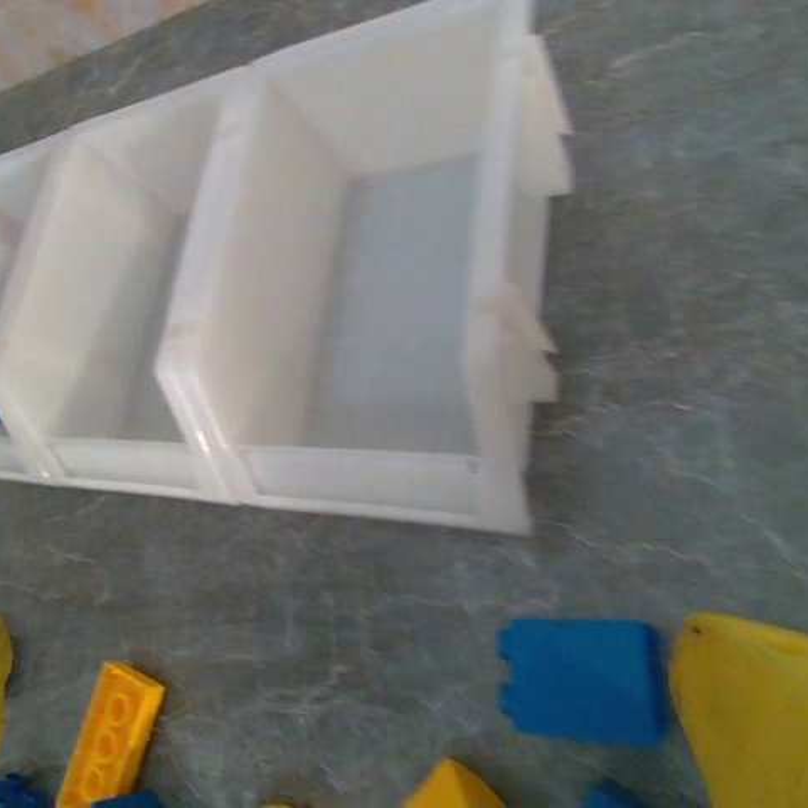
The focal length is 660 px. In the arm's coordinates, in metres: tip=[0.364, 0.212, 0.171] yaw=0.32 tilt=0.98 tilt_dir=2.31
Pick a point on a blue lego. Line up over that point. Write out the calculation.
Blue lego: pixel (584, 679)
Where the gripper would land: (561, 664)
Offset right in the picture ≈ 0.006 m
Offset up in the picture ≈ -0.004 m
Picture right, in the arm's axes = (cos(yaw), sin(yaw)) = (cos(0.32), sin(0.32)) = (0.949, 0.315)
Picture up, in the arm's axes = (-sin(yaw), cos(yaw)) = (-0.315, 0.949)
Move = offset right × picture right + offset up × picture up = 0.006 × (0.949, 0.315) + (-0.004) × (-0.315, 0.949) = (0.007, -0.002) m
Target = tip + move = (0.364, 0.212) + (0.007, -0.002) = (0.371, 0.210) m
Distance to move = √(0.007² + (-0.002)²) = 0.007 m
Lined up already (within 0.02 m)? 0.007 < 0.02, so yes
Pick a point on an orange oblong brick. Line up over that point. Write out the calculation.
Orange oblong brick: pixel (110, 733)
Where the gripper would land: (561, 664)
Offset right in the picture ≈ -0.204 m
Offset up in the picture ≈ -0.025 m
Picture right, in the arm's axes = (cos(yaw), sin(yaw)) = (cos(0.32), sin(0.32)) = (0.949, 0.315)
Picture up, in the arm's axes = (-sin(yaw), cos(yaw)) = (-0.315, 0.949)
Move = offset right × picture right + offset up × picture up = -0.204 × (0.949, 0.315) + (-0.025) × (-0.315, 0.949) = (-0.186, -0.088) m
Target = tip + move = (0.364, 0.212) + (-0.186, -0.088) = (0.178, 0.124) m
Distance to move = √((-0.186)² + (-0.088)²) = 0.206 m
Lined up already (within 0.02 m)? 0.206 ≥ 0.02, so no
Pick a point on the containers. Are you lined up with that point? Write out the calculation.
Containers: pixel (217, 253)
Where the gripper would land: (561, 664)
Offset right in the picture ≈ -0.097 m
Offset up in the picture ≈ 0.147 m
Picture right, in the arm's axes = (cos(yaw), sin(yaw)) = (cos(0.32), sin(0.32)) = (0.949, 0.315)
Picture up, in the arm's axes = (-sin(yaw), cos(yaw)) = (-0.315, 0.949)
Move = offset right × picture right + offset up × picture up = -0.097 × (0.949, 0.315) + 0.147 × (-0.315, 0.949) = (-0.138, 0.109) m
Target = tip + move = (0.364, 0.212) + (-0.138, 0.109) = (0.226, 0.321) m
Distance to move = √((-0.138)² + 0.109²) = 0.176 m
Lined up (within 0.02 m)? 0.176 ≥ 0.02, so no
